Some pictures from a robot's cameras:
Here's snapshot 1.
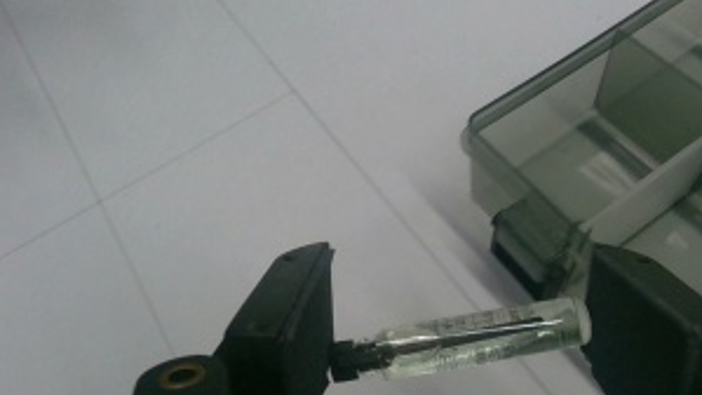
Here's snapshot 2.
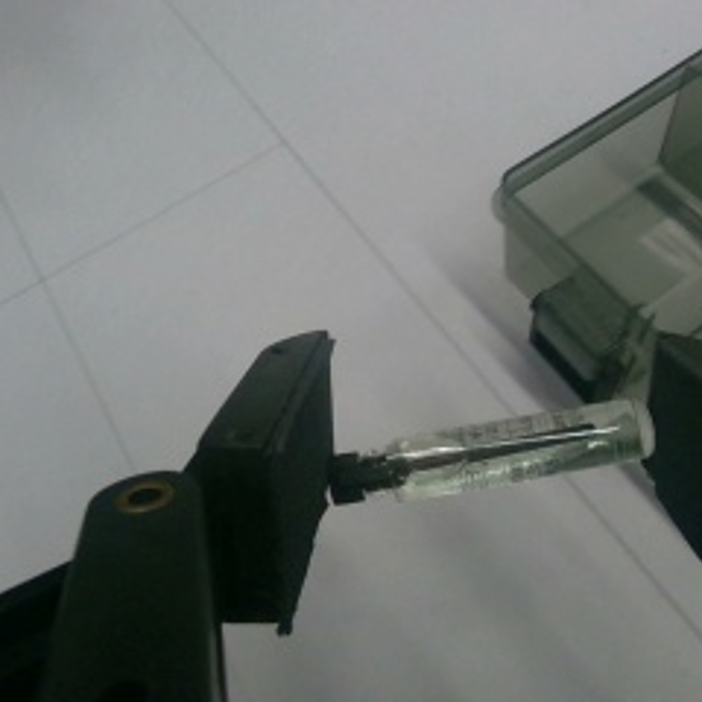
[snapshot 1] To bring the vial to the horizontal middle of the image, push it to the left.
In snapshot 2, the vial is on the right.
